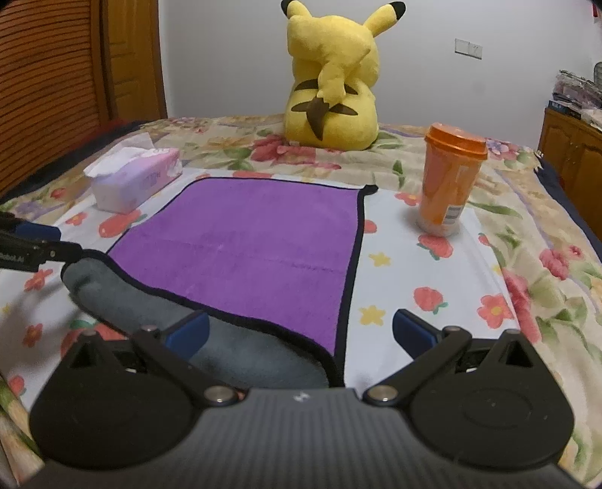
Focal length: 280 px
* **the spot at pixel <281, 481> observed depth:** 3.2cm.
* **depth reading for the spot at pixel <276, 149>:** 60.7cm.
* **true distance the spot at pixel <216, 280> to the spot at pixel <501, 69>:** 176.9cm.
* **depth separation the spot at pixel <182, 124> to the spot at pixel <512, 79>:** 19.3cm.
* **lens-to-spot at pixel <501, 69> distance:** 103.1cm.
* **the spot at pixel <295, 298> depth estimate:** 24.4cm.
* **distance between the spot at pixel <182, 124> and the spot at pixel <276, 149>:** 47.9cm.
